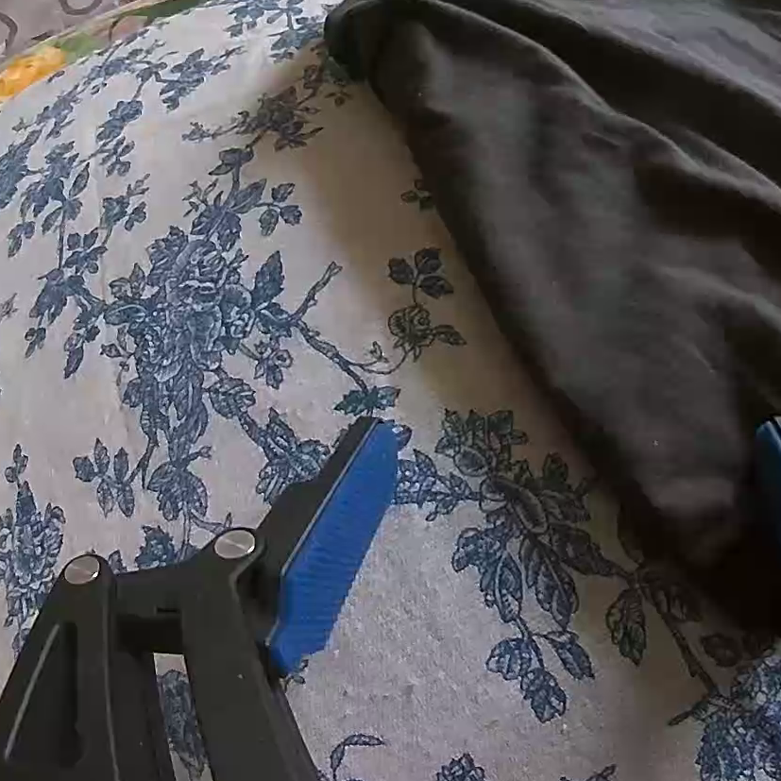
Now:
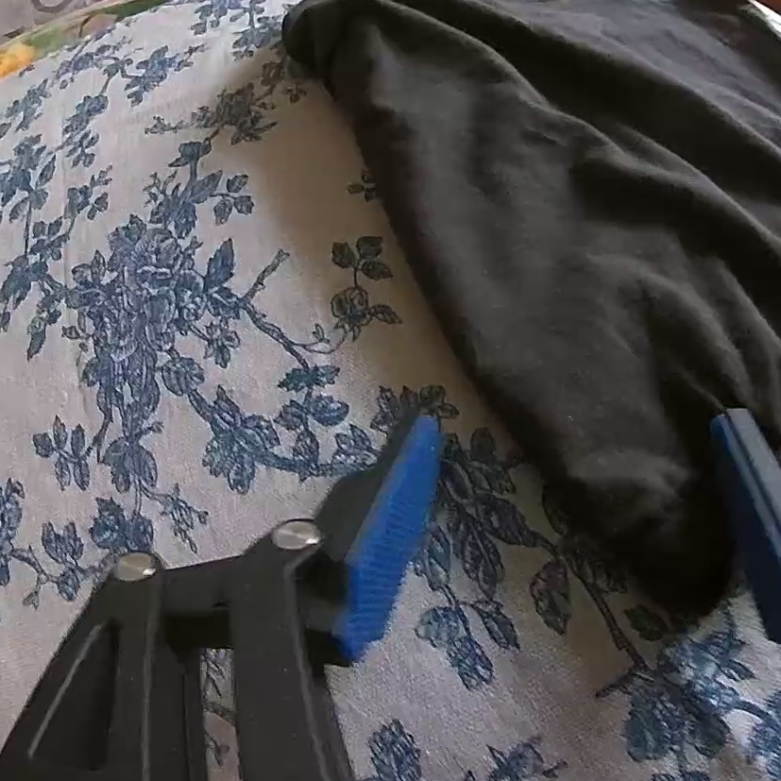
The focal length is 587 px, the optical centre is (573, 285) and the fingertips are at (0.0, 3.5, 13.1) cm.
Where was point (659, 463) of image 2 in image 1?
[736, 483]
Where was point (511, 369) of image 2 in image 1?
[585, 389]
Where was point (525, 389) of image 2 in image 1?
[601, 411]
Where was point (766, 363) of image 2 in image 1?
out of view
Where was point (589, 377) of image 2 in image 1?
[667, 396]
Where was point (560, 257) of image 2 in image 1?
[629, 268]
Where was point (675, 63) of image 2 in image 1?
[731, 62]
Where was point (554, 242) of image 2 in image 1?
[622, 252]
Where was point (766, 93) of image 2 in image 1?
out of view
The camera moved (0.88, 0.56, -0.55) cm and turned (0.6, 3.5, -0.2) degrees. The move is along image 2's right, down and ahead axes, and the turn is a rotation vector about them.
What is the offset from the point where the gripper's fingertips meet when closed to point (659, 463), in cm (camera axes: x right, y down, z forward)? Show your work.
In image 1: (736, 483)
Lens distortion: too large to triangulate
Estimated depth ≈ 11.8 cm
Right of the camera = (x − centre x) × depth / focal length = (659 − 573) × 11.8 / 587 = 1.7 cm
Down from the camera = (y − centre y) × depth / focal length = (463 − 285) × 11.8 / 587 = 3.6 cm
Offset = (right, down, depth) − fingertips = (1.7, 3.6, 11.8) − (0.0, 3.5, 13.1) = (1.7, 0.1, -1.3) cm
Between the fingers? yes
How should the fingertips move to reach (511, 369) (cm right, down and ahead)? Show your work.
In image 1: (585, 389)
Lens distortion: small
Without the rotation = (585, 389) rotated by (-0.6, -3.5, 0.2) degrees = (549, 395)
Parallax in x = 549 − 511 = 38 px
Pixels from centre = 549 − 573 = -24 px
Depth = (focal length × move right − pixels from centre × move ahead) / parallax = (587 × 0.88 − (-24) × (-0.55)) / 38 = (516.56 − 13.2) / 38 = 503.36 / 38 = 13.2 cm
Right of the camera = (x − centre x) × depth / focal length = (511 − 573) × 13.2 / 587 = -1.4 cm
Down from the camera = (y − centre y) × depth / focal length = (369 − 285) × 13.2 / 587 = 1.9 cm
Offset = (right, down, depth) − fingertips = (-1.4, 1.9, 13.2) − (0.0, 3.5, 13.1) = (-1.4, -1.6, 0.1) cm
Between the fingers? maybe
